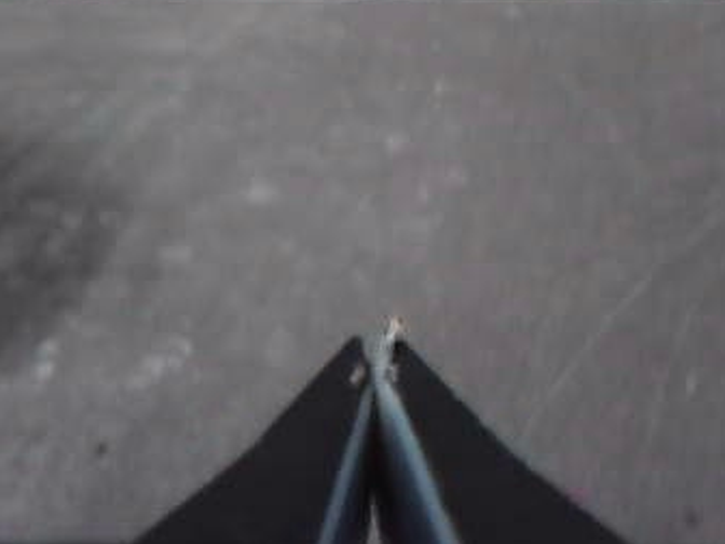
From the viewpoint of this photo, the surface at <432, 130> is 54.9 cm away.
From the viewpoint of this photo, the surface at <693, 529> is 30.6 cm away.
From the viewpoint of this photo, the surface at <193, 538> is 8.2 cm away.
From the viewpoint of this photo, the surface at <413, 486> is 9.8 cm away.
From the viewpoint of this photo, the surface at <352, 193> is 49.3 cm away.
From the viewpoint of this photo, the surface at <262, 393> is 36.8 cm away.
The distance of the surface at <352, 193> from the surface at <693, 529> is about 24.5 cm.
From where the picture was taken, the surface at <152, 327> is about 40.7 cm away.
